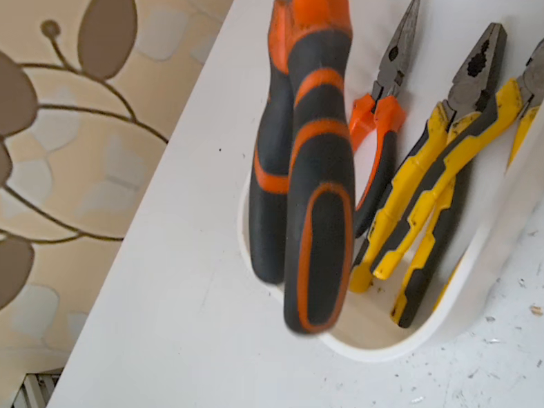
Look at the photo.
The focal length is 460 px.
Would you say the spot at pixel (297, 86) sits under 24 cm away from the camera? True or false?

True

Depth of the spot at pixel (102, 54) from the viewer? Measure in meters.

0.530 m

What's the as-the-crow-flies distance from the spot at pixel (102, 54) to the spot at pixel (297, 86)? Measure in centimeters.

45.9 cm

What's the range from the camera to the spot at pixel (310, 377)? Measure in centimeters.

30.8 cm

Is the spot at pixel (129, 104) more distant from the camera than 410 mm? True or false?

True

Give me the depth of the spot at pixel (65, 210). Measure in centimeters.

56.7 cm

